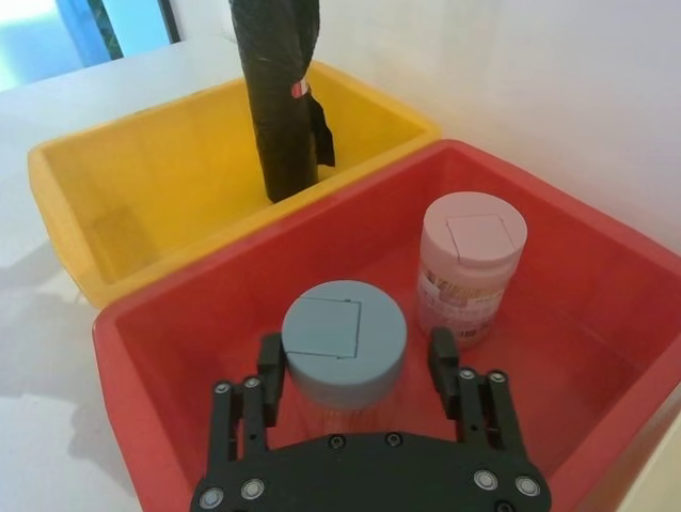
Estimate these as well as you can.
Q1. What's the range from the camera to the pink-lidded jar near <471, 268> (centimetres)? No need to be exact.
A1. 19 centimetres.

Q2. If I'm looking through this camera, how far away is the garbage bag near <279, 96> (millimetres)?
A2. 266 millimetres.

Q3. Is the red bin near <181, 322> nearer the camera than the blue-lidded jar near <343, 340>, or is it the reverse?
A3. The blue-lidded jar.

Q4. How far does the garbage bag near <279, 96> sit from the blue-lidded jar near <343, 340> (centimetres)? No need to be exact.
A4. 17 centimetres.

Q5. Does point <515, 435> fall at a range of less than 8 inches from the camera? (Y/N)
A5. Y.

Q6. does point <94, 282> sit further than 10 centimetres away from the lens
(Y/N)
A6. Y.

